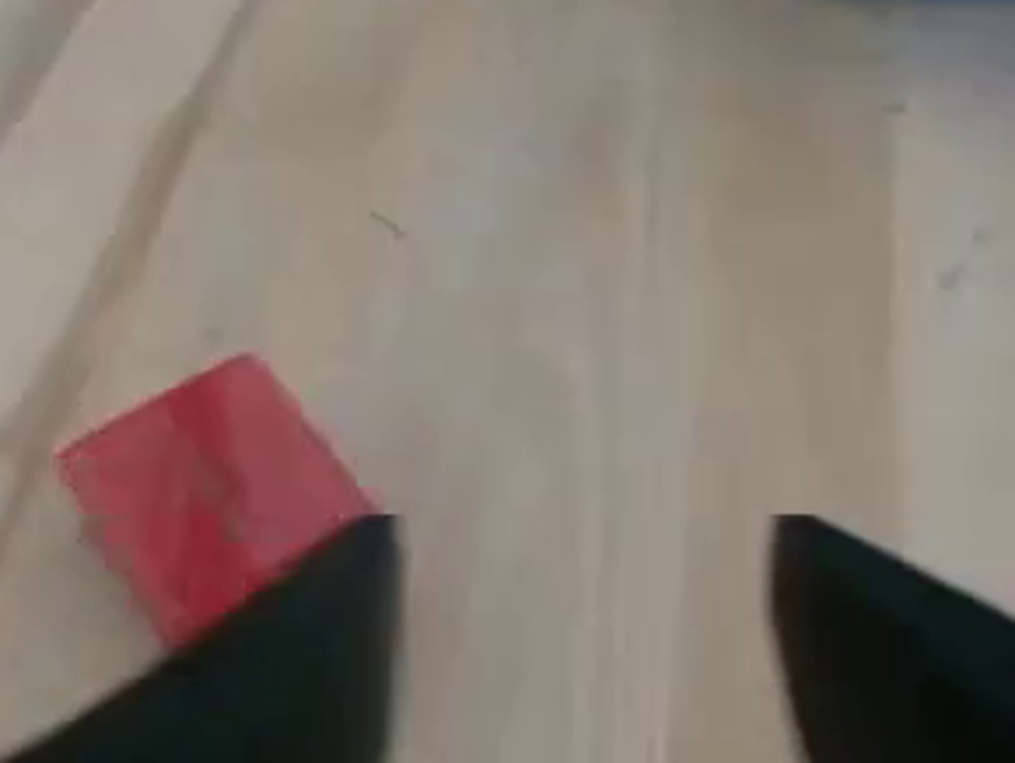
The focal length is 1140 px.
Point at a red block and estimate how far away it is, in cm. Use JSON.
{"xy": [208, 481], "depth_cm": 21.7}
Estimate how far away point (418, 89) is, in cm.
32.6
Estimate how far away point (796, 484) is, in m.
0.258
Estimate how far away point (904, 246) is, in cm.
30.5
